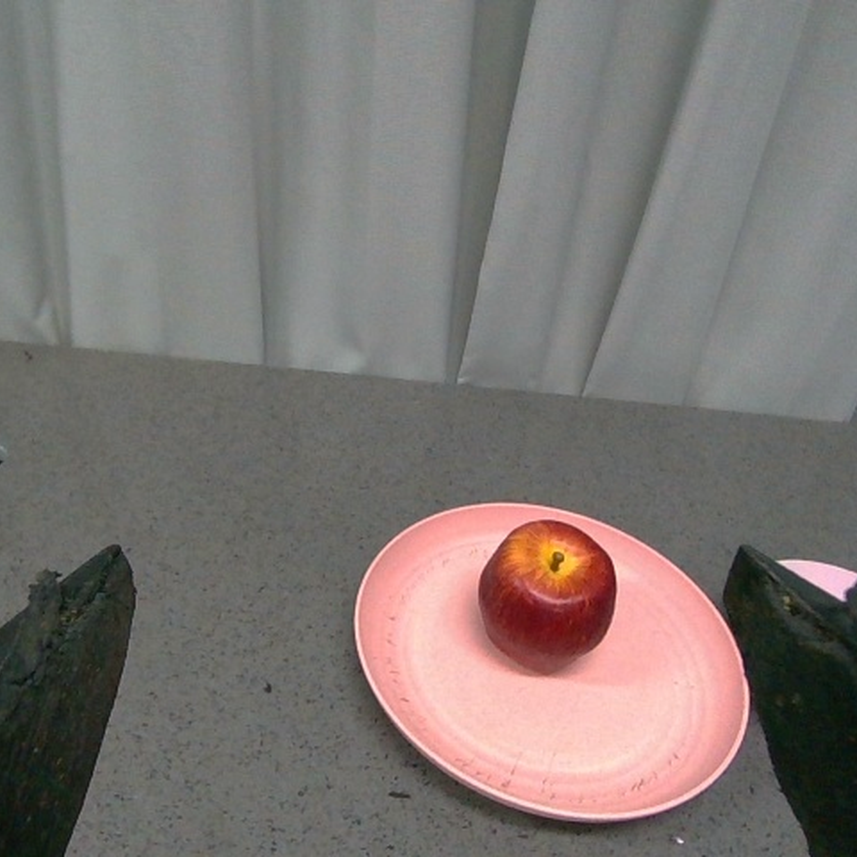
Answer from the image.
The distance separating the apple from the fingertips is 32 centimetres.
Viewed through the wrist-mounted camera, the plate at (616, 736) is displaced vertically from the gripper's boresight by 27 centimetres down.
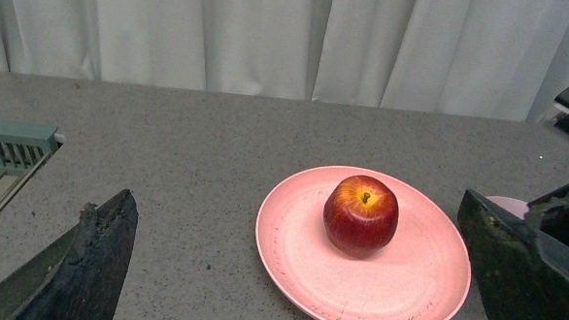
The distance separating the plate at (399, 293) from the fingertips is 35 centimetres.
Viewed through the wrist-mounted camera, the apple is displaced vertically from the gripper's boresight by 20 centimetres down.
